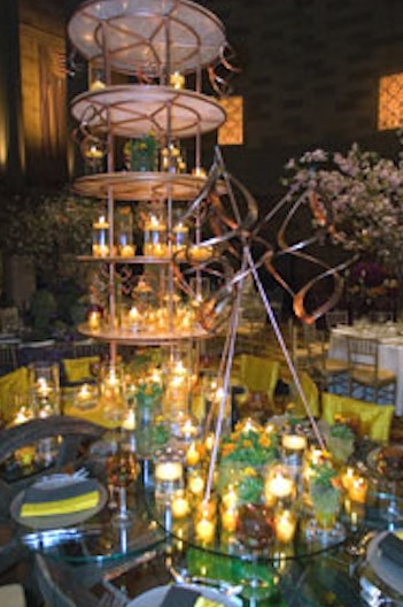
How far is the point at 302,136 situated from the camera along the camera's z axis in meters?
10.7

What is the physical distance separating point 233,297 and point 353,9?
1043cm

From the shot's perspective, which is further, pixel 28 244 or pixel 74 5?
pixel 74 5

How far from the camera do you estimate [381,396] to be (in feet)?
16.2

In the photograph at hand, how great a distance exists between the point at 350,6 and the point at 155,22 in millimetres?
9239

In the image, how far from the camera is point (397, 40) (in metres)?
9.39

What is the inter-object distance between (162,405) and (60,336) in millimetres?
3362

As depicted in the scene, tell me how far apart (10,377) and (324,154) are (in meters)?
3.27

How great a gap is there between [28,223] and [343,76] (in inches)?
290

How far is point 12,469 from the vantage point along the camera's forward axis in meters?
2.17

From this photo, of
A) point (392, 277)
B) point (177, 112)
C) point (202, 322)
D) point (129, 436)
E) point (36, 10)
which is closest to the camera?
point (202, 322)

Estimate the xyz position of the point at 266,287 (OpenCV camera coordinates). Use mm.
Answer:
(1594, -374, 11814)

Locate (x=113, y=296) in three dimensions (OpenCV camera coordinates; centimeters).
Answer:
(-50, -4, 277)

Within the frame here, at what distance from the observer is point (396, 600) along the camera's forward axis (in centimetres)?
132

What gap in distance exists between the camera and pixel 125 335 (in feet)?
8.12

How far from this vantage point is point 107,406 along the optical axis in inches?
106

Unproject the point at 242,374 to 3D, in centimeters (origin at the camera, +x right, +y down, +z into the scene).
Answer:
(35, 60, 410)

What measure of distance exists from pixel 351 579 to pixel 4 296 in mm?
8363

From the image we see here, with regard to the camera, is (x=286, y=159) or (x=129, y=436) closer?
(x=129, y=436)

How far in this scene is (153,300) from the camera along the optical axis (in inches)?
127

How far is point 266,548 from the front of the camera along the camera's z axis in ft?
4.83

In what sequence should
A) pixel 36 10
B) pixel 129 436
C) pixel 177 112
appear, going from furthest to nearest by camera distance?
pixel 36 10 > pixel 177 112 > pixel 129 436

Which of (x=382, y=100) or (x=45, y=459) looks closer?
(x=45, y=459)
